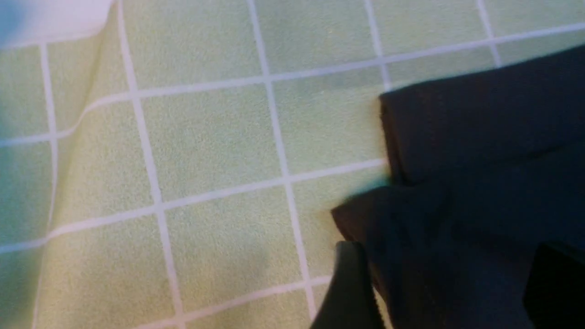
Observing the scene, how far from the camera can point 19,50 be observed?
144mm

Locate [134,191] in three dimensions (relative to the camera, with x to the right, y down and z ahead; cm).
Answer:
(-5.2, 0.7, 13.6)

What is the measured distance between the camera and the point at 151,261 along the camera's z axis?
0.134m

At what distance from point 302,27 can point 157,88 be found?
0.056 m

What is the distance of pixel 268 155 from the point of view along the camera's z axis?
0.470ft

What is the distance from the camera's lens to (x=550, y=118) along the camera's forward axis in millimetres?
158

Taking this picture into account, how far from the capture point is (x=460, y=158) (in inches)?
5.81

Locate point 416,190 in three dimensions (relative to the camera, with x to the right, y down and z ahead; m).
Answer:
(0.042, 0.007, 0.143)

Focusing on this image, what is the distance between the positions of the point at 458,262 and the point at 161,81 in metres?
0.118

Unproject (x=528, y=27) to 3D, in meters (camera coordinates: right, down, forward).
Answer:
(0.092, -0.056, 0.164)

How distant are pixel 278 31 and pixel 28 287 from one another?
0.119 meters

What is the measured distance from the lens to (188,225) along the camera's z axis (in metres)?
0.136

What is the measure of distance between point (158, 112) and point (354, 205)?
0.075 metres

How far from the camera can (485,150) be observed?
0.150m

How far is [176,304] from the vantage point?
0.132m

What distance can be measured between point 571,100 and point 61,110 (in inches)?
7.39

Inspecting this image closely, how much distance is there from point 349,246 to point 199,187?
0.185 ft

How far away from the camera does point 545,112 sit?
158 mm
